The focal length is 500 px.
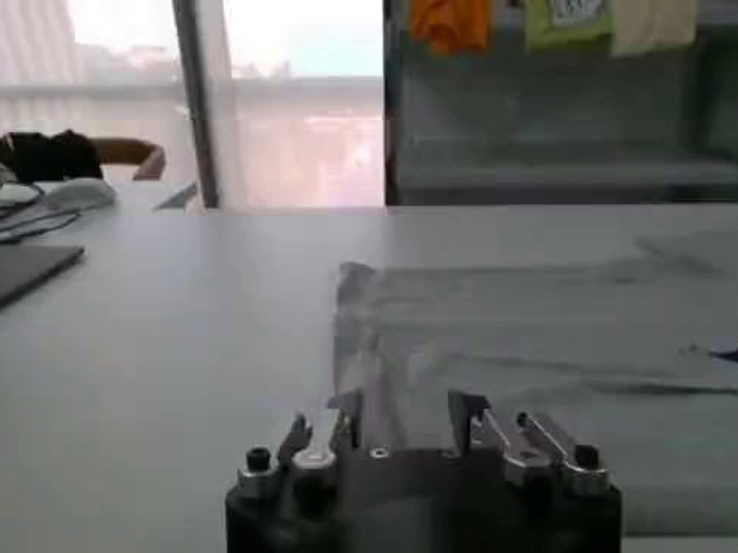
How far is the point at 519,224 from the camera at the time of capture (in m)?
0.649

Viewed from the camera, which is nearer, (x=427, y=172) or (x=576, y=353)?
(x=576, y=353)

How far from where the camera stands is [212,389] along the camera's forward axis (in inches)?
13.28

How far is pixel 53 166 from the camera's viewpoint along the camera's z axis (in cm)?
166.0

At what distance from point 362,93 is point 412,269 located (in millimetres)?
1429

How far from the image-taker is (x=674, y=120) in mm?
1551

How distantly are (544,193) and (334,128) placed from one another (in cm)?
79.1

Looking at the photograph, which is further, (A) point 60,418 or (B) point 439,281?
(B) point 439,281

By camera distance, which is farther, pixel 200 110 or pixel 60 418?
pixel 200 110

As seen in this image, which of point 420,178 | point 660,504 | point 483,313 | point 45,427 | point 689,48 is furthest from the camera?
point 689,48

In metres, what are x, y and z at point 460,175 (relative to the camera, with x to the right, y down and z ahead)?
(0.232, -0.256, 1.253)

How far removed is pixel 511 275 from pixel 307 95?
1.521 m

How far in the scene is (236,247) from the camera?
23.69 inches

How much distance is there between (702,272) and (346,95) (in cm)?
152.2

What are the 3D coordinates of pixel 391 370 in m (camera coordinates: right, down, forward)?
(0.016, 0.066, 0.347)

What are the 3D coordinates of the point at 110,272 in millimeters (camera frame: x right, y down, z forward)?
(-279, -4, 538)

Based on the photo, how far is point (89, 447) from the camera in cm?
28.9

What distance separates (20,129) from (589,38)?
2104 millimetres

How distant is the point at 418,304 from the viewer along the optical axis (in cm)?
44.5

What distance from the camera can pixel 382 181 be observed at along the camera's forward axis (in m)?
1.899

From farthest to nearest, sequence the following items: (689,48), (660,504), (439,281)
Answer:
1. (689,48)
2. (439,281)
3. (660,504)

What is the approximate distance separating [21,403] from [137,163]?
1.672 metres

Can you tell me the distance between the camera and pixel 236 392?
335 mm
